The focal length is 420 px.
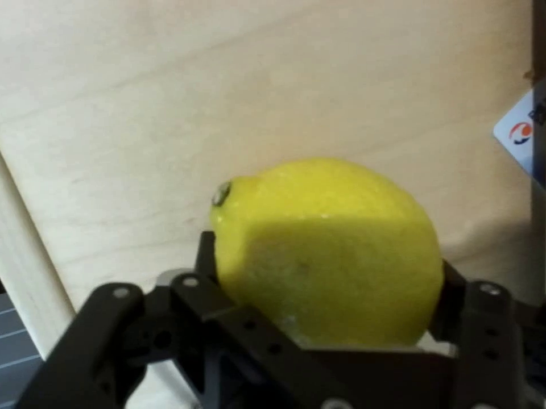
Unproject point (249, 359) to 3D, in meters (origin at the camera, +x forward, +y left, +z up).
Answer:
(0.084, 0.005, -0.031)

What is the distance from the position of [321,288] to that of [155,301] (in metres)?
0.048

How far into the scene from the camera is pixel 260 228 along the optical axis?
0.410 ft

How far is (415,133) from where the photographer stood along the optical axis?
0.541ft

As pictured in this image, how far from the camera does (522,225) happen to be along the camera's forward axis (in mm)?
184

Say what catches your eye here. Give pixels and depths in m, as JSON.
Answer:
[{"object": "small card", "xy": [520, 134], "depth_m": 0.168}]

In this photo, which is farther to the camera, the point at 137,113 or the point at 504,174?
the point at 504,174

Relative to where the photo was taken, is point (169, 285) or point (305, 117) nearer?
point (169, 285)

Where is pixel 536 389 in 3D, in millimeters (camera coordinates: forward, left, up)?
(124, -74, -53)

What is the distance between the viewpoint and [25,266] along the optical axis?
6.00 inches

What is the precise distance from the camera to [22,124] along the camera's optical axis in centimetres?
13.7

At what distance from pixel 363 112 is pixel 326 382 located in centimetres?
10.9

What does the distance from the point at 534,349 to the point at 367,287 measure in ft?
0.154

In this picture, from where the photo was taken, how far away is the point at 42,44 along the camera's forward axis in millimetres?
130

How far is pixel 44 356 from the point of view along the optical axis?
0.163 m

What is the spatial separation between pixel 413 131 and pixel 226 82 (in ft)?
0.242

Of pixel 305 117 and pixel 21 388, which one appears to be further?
pixel 21 388

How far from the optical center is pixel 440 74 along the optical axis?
0.158 meters
